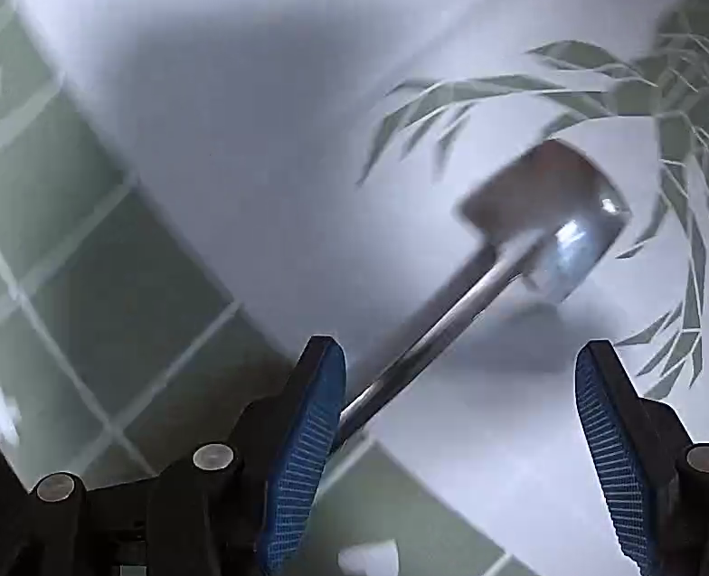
point (543, 547) depth from viewpoint - 12.9 cm
point (305, 235) distance from lens - 14.2 cm
camera-to-point (219, 16) distance - 15.2 cm
estimated depth of point (205, 27) - 15.1 cm
depth at point (46, 98) - 15.1 cm
distance from camera to point (407, 260) - 14.1 cm
estimated depth of point (202, 252) - 14.3 cm
